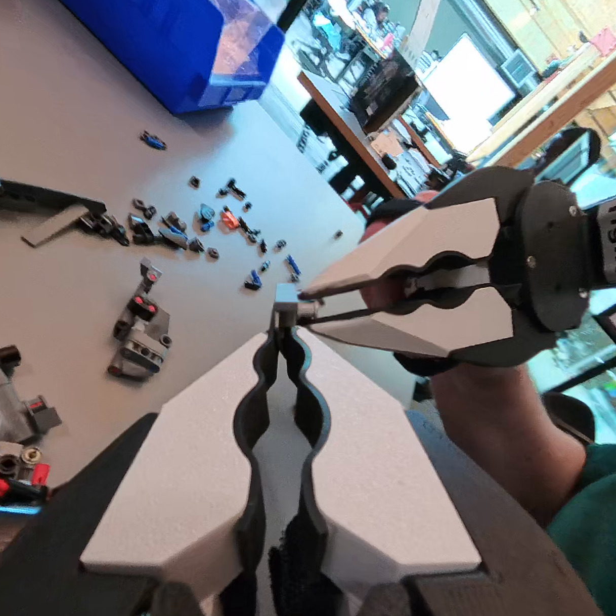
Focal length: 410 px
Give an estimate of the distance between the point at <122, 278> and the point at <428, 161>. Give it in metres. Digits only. 2.728
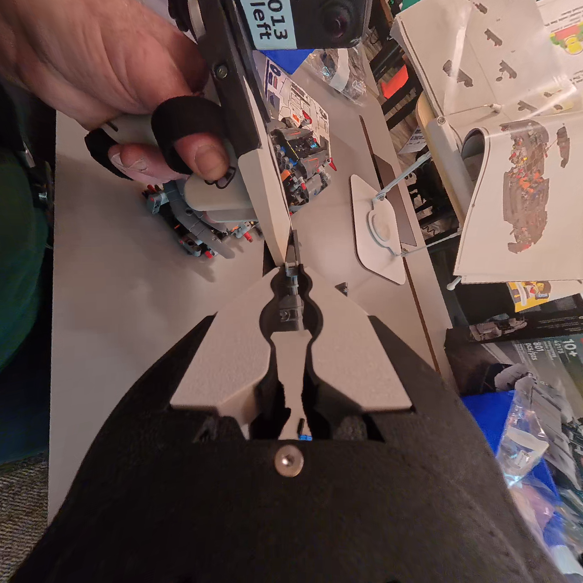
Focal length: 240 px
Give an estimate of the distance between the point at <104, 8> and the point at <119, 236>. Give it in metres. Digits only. 0.144
